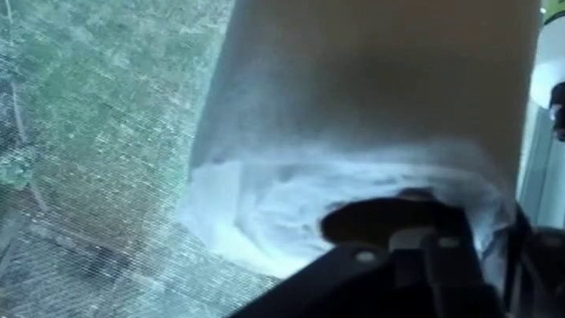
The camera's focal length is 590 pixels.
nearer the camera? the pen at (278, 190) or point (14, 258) Not visible.
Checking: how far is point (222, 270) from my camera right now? Roughly 38.5 cm.
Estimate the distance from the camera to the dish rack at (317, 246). Can't see any dish rack.
